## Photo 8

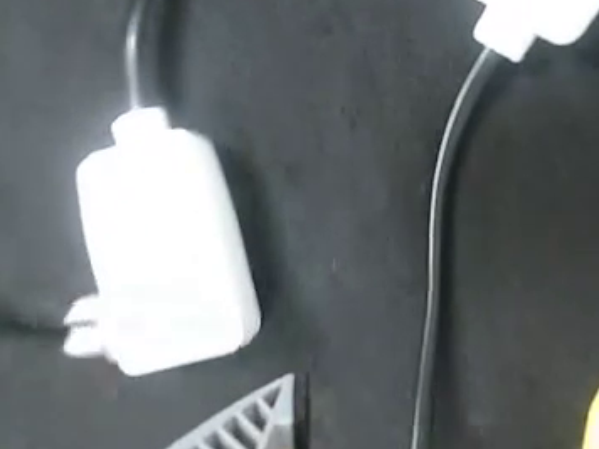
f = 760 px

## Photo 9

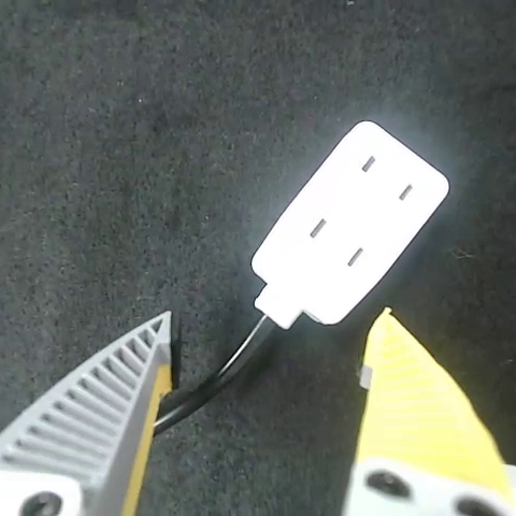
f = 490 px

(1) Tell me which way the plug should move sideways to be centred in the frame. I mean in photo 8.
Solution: Right
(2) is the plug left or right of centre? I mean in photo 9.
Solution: Right
